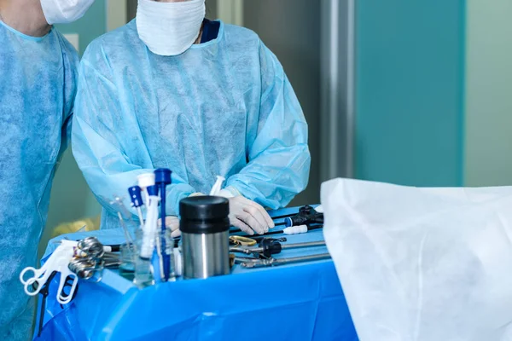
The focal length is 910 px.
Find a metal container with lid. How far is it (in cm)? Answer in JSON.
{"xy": [205, 236], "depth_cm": 179.4}
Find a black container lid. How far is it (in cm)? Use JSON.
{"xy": [204, 215], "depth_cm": 178.6}
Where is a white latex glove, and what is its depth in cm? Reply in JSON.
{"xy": [249, 216], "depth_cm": 226.0}
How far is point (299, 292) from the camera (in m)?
1.92
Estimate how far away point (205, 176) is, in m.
2.60
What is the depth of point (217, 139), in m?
2.62
